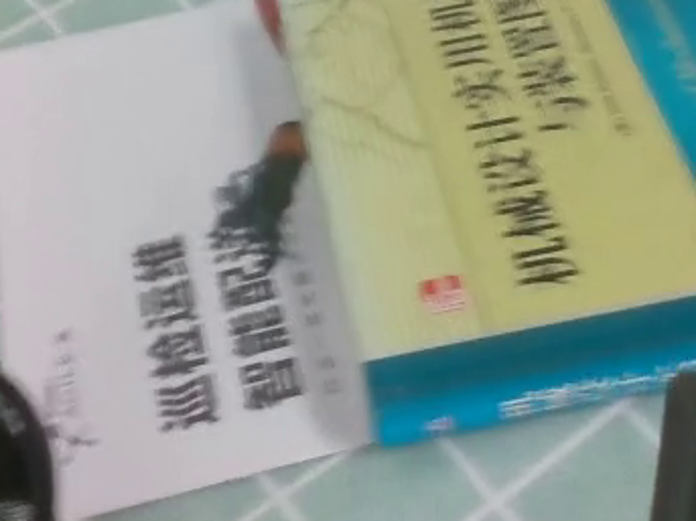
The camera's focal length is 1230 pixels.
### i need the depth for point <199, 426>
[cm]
Roughly 36.2 cm.

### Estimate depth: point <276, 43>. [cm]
The depth is 46.1 cm.

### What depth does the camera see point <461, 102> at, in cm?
Approximately 39.7 cm.

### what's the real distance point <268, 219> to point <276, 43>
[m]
The distance is about 0.086 m.

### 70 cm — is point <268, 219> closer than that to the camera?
yes

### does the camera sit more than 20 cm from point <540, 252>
yes

